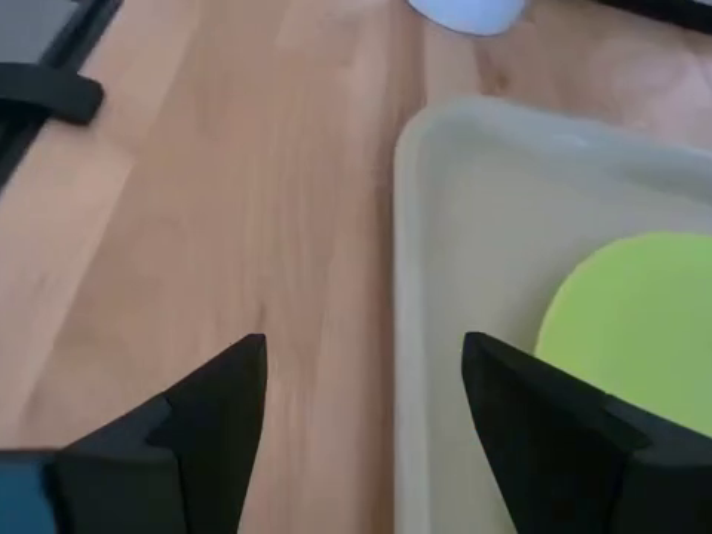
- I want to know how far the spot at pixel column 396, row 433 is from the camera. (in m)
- 0.172 m or so.
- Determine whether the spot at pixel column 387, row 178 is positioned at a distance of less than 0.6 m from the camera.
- Yes
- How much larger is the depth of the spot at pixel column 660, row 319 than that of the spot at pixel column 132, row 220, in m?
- Roughly 0.036 m farther from the camera.
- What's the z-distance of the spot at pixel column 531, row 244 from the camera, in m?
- 0.239 m.
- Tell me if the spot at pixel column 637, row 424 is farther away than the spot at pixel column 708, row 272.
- No
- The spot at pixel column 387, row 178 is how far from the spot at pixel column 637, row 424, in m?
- They're about 0.184 m apart.
